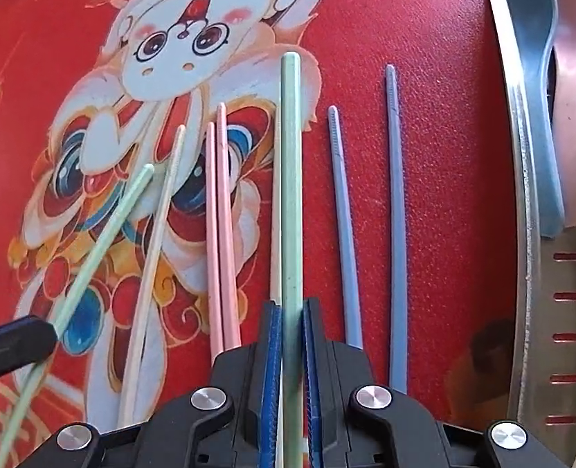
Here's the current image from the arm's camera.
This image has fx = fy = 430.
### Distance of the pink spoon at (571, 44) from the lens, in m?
0.155 m

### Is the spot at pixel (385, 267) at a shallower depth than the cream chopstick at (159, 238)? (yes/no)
Yes

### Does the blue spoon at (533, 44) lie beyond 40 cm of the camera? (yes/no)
No

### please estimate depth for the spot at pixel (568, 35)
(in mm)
157 mm

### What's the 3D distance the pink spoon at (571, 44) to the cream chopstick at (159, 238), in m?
0.228 m

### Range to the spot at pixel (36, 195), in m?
0.270 m

